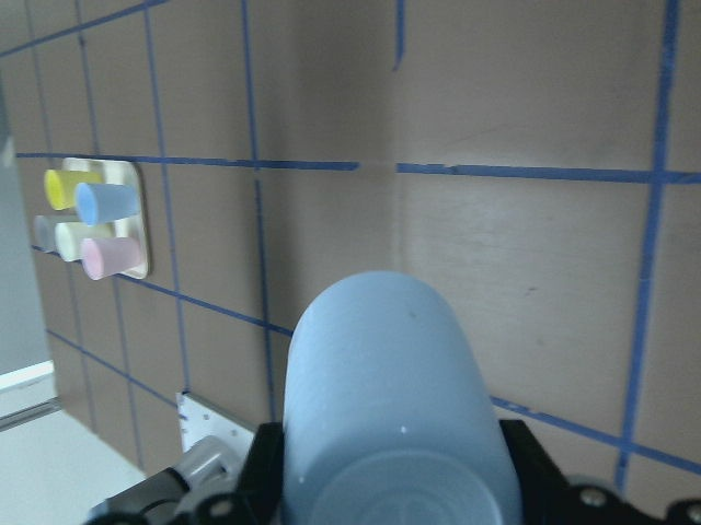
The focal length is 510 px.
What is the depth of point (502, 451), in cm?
12.6
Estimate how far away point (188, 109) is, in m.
0.773
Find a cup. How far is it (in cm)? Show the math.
Pixel: (59, 183)
Endpoints: (72, 205), (73, 170)
Apparent span = √((73 − 72)² + (205 − 170)²) = 35 px
Real span ≈ 6.7 cm
Depth = focal length × real span / apparent span = 510 × 6.7 / 35 = 97.6 cm
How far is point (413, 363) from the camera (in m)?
0.142
